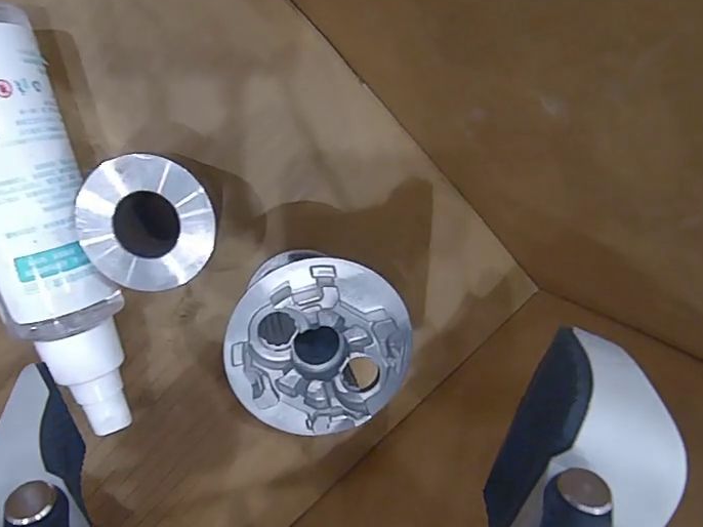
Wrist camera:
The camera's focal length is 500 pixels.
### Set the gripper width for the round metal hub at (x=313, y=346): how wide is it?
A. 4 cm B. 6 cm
B.

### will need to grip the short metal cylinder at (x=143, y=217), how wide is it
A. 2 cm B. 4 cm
B.

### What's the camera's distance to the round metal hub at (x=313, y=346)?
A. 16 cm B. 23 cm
A.

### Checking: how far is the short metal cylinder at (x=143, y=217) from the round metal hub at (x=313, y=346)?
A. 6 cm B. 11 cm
A.

